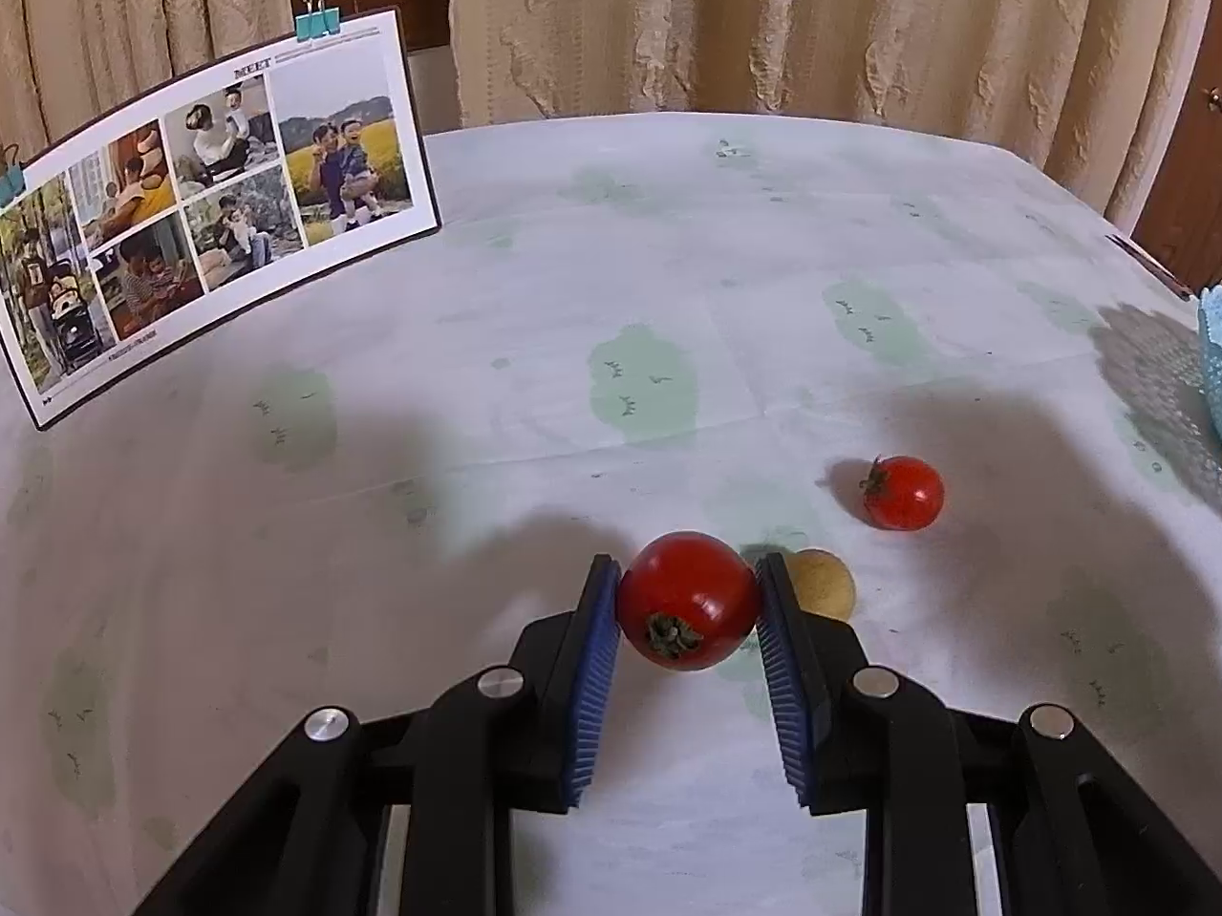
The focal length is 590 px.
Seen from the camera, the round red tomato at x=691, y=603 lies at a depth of 0.108 m.
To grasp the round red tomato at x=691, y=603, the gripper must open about 0.027 m.
